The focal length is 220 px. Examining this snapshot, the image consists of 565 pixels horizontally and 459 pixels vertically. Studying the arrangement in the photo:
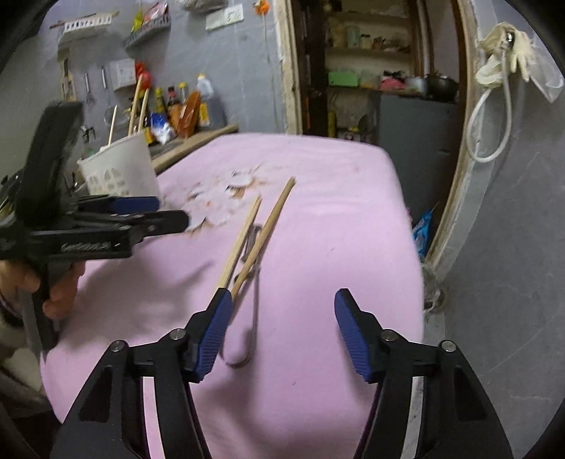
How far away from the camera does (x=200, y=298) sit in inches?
6.63

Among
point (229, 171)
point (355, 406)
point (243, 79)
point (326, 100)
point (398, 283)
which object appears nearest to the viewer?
point (355, 406)

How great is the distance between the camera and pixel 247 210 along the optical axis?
0.882 ft

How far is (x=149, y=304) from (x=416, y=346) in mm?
198

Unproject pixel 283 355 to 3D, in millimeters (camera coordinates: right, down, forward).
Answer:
(2, 78, 127)

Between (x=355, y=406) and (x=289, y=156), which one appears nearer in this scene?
(x=355, y=406)

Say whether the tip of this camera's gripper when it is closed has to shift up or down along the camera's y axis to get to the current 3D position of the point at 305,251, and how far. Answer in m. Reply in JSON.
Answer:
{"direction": "up", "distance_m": 0.023}

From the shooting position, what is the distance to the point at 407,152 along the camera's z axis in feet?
3.10

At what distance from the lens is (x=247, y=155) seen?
16.94 inches

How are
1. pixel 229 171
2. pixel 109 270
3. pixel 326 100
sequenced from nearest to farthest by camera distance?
pixel 109 270 < pixel 229 171 < pixel 326 100

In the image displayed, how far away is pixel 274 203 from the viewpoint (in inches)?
10.87

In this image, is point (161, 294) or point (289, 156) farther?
point (289, 156)

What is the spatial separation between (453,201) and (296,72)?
810 mm

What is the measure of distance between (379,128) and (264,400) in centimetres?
115.9

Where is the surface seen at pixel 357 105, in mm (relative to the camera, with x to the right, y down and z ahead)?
(688, -1168, 1606)

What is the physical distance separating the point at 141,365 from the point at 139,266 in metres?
0.17

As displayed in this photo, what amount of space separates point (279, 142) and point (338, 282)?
0.40 metres

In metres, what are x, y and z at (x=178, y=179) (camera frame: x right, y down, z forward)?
(-0.200, -0.110, 0.384)

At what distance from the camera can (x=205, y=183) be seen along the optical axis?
0.35m

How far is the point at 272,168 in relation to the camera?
0.37m

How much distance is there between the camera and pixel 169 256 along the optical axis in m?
0.21

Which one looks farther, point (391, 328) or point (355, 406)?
point (391, 328)

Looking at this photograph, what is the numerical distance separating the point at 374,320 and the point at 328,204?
7.32 inches

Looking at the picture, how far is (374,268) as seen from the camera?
17.5 cm

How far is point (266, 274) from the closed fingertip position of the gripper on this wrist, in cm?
5.7

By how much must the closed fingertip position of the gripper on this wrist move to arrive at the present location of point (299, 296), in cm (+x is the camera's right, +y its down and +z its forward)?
(1.4, 1.0, 3.5)

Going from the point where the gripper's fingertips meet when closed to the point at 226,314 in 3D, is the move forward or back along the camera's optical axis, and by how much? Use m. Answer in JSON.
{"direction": "back", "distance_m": 0.021}
